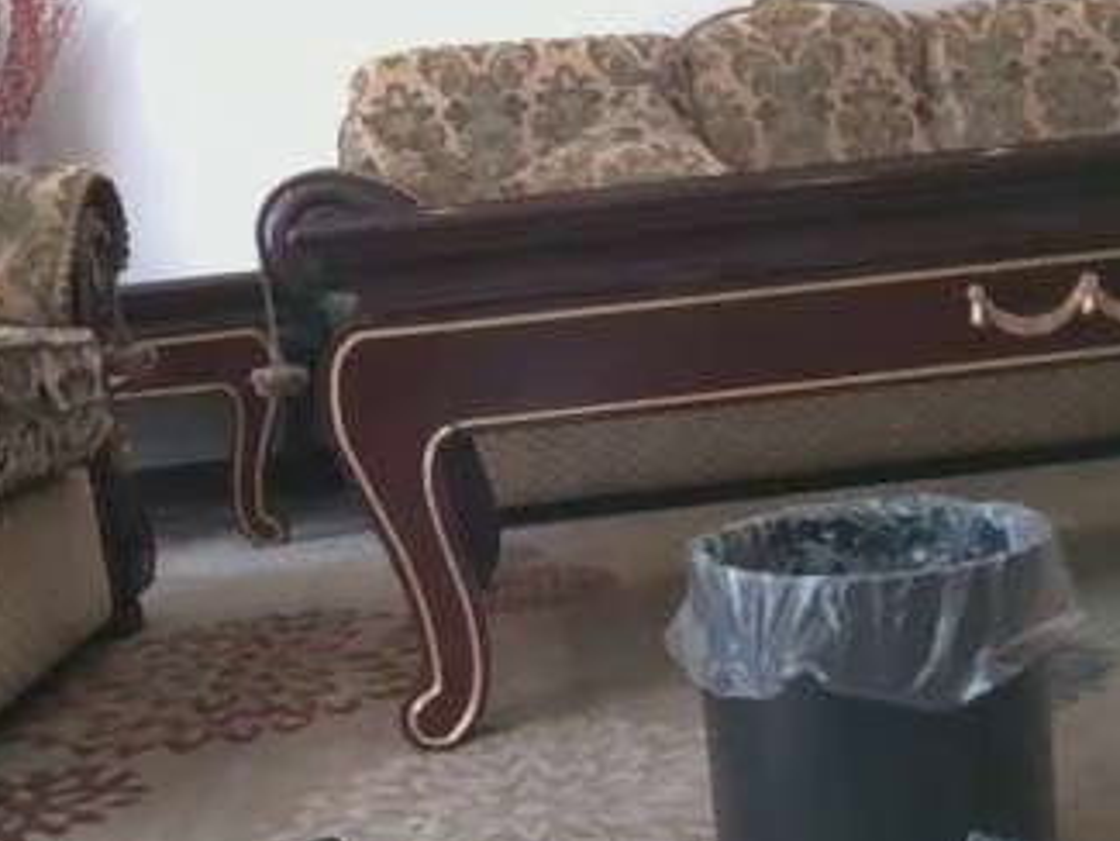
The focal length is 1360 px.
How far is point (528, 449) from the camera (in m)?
2.360
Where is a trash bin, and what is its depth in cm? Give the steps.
Pixel: (863, 639)
Edge pixels: (710, 741), (1048, 732)
Apparent size = sqrt((1048 - 710)^2 + (741 - 732)^2) = 338 px
Real size: about 19.7 cm
Distance from the camera = focal length * real size / apparent size = 1360 * 19.7 / 338 = 79.3 cm
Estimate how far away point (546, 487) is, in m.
2.436
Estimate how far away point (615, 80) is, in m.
2.904
